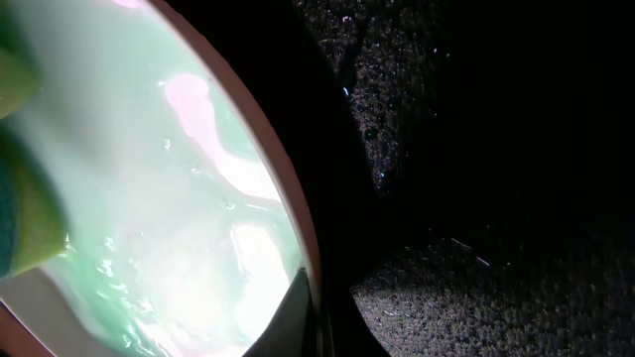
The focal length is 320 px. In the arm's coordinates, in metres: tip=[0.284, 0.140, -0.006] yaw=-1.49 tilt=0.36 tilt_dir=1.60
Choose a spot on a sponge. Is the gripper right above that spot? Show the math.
Sponge: at (18, 82)
Going straight down, the gripper lands at: (322, 279)
Gap right in the picture ≈ -0.115 m
Gap up in the picture ≈ 0.054 m
Picture right, in the arm's axes = (cos(yaw), sin(yaw)) = (cos(-1.49), sin(-1.49)) = (0.081, -0.997)
Picture up, in the arm's axes = (-sin(yaw), cos(yaw)) = (0.997, 0.081)
Move = gap right · picture right + gap up · picture up = -0.115 · (0.081, -0.997) + 0.054 · (0.997, 0.081) = (0.045, 0.119) m
Target = tip + move = (0.284, 0.140) + (0.045, 0.119) = (0.329, 0.259) m
Length of the move = √(0.045² + 0.119²) = 0.127 m
Lined up (within 0.02 m)? 0.127 ≥ 0.02, so no
